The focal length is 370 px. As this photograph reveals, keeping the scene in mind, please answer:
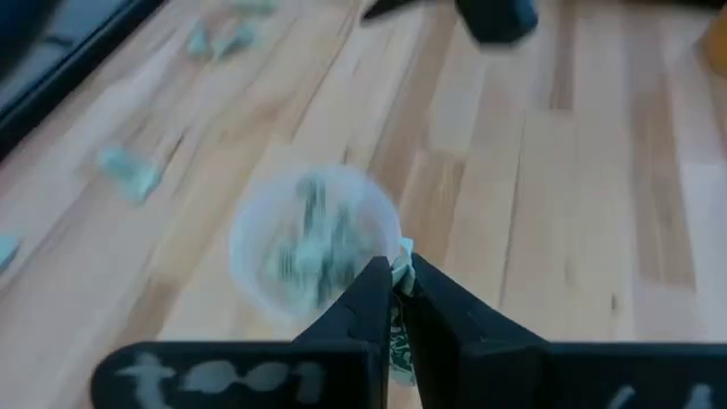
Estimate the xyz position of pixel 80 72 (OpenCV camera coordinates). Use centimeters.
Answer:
(-29.9, -14.2, 38.0)

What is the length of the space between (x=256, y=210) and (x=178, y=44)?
286 mm

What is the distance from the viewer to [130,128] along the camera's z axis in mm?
348

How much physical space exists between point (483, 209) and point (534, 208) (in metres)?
0.041

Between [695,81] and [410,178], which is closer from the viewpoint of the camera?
[410,178]

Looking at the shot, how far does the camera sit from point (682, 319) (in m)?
0.249

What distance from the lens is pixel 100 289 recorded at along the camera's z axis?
0.882ft

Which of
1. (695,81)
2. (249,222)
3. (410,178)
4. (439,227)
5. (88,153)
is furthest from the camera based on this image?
(695,81)

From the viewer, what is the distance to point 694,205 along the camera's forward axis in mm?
294

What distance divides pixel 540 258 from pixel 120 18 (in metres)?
0.501

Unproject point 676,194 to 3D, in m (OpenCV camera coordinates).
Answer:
(0.256, -0.011, 0.300)

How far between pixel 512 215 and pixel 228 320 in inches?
8.98

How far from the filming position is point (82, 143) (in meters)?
0.340

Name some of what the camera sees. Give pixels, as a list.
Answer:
- pale green sachet (400,256)

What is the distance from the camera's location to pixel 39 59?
15.00 inches

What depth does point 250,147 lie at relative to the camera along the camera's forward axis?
13.16 inches

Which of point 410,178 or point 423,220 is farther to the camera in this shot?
point 410,178

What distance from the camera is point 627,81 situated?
36.7 centimetres
